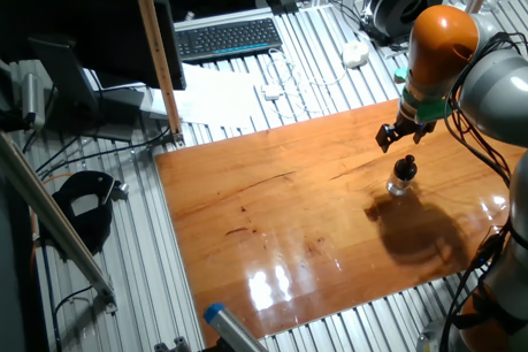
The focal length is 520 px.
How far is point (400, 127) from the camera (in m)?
1.228
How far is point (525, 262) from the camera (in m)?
0.846
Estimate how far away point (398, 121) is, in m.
1.221
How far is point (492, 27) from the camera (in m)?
0.993
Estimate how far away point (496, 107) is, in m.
0.830
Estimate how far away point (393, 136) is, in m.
1.263
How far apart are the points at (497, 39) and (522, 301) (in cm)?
48.4
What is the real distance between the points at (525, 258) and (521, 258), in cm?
0.8
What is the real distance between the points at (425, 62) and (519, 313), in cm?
48.9
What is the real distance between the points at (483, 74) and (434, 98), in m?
0.236
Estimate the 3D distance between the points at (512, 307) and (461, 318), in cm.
11.3
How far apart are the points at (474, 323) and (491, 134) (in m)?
0.344
